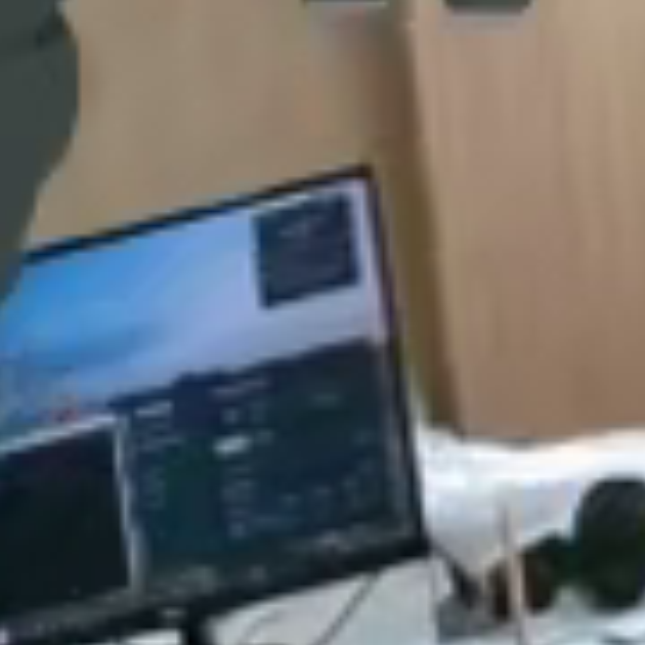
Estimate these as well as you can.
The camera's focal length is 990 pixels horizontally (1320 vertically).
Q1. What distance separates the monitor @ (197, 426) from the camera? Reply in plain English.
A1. I'd say 1.06 m.

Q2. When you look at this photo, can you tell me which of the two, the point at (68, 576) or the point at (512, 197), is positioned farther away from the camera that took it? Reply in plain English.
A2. Looks like the point at (512, 197).

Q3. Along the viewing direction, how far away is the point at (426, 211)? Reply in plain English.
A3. Looks like 2.68 m.

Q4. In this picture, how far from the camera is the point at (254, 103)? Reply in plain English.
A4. I'd say 2.83 m.

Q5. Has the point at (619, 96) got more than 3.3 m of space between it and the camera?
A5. No.

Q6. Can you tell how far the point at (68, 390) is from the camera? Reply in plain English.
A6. It's 1.08 m away.

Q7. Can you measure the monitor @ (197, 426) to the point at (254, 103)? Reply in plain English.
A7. I'd say 1.85 m.

